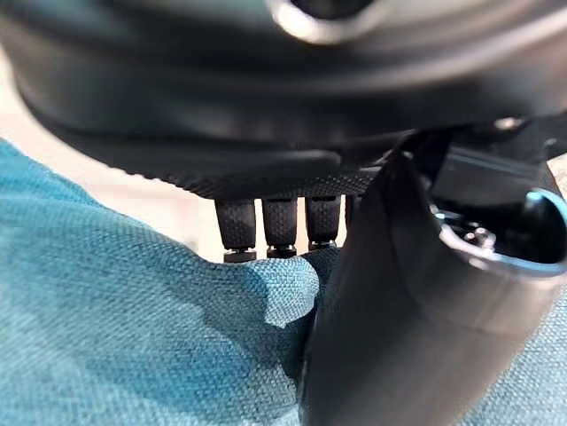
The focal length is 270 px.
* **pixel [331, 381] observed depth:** 2.8 in
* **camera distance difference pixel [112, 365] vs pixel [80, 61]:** 0.9 in
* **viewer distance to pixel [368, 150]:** 2.5 in
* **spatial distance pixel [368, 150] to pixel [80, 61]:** 2.3 in
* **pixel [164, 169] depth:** 2.8 in
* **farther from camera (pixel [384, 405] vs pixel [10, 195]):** Pixel [10, 195]
